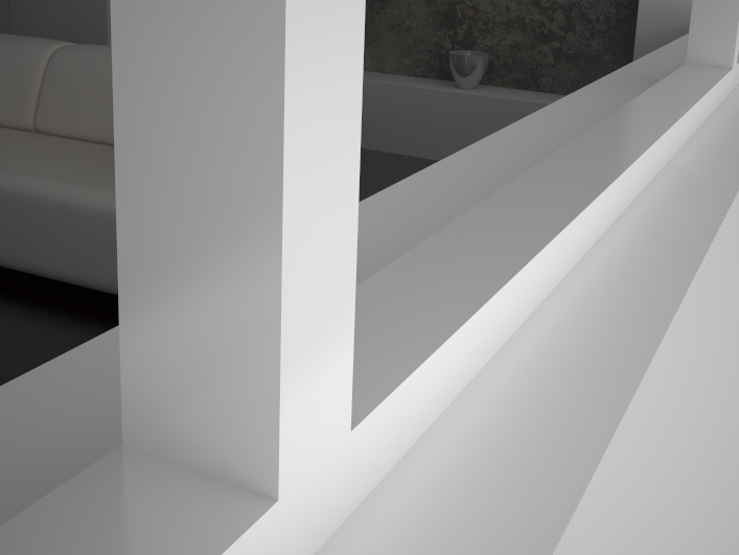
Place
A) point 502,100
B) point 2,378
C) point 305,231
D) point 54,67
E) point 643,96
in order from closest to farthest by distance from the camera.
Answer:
point 305,231
point 643,96
point 2,378
point 54,67
point 502,100

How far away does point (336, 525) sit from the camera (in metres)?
0.60

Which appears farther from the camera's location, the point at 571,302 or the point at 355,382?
the point at 571,302

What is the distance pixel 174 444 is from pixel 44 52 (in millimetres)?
3445

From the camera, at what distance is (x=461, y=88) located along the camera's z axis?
4803mm

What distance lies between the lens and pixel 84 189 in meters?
2.91

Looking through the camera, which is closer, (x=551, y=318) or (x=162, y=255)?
(x=162, y=255)

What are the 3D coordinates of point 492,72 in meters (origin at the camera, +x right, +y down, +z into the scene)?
(0.67, -1.11, 4.89)

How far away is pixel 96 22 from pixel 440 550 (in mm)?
5733

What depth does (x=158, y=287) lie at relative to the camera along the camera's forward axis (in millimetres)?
519

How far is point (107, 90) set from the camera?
347 cm

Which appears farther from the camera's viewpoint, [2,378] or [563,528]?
[2,378]

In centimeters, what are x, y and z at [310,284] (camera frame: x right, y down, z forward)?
(-3, 0, 51)

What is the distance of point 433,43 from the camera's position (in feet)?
16.4

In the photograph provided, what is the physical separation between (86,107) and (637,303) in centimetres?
298

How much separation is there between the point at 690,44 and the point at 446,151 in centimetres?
273

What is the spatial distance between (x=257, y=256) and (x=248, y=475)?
0.42 ft

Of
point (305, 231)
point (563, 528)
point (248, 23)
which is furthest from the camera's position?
point (563, 528)

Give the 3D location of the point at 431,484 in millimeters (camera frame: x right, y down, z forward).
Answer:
(42, 137, 646)

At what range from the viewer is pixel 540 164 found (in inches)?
47.9

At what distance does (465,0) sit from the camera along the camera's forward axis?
483 centimetres

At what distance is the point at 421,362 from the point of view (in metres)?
0.68

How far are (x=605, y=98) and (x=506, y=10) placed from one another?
2909mm
